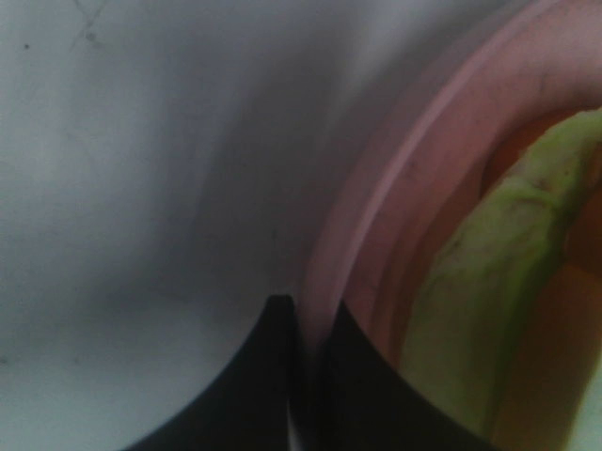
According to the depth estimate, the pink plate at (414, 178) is 12.3 centimetres from the camera.
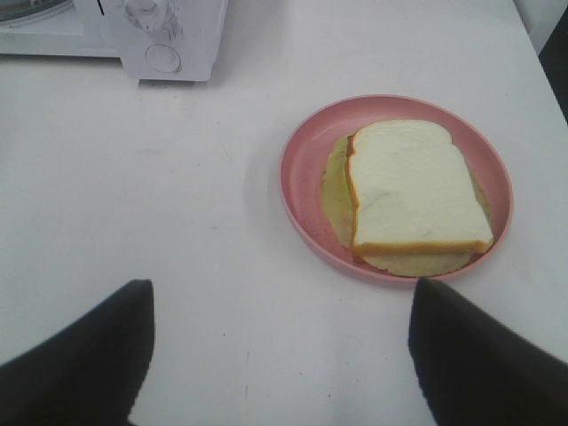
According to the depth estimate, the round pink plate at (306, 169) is 43.0 centimetres from the camera.
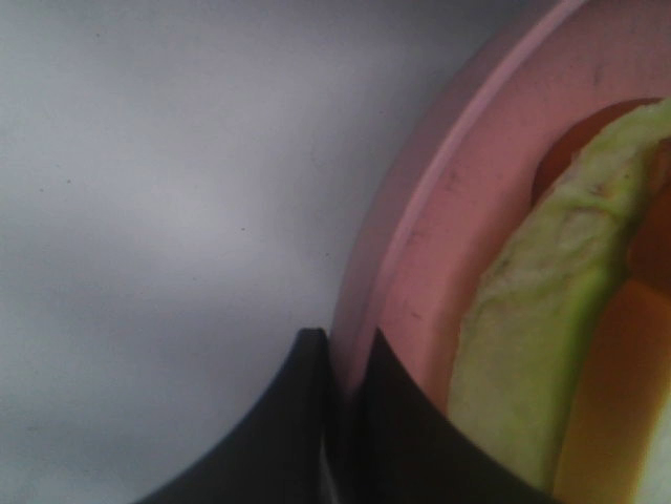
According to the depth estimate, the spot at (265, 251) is 22.1 centimetres from the camera.
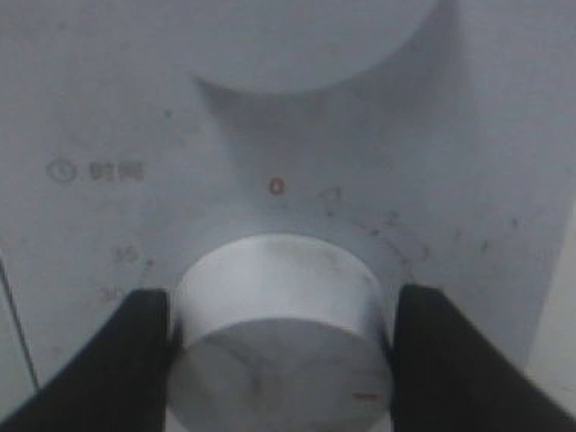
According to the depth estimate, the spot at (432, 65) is 10.8 centimetres from the camera.
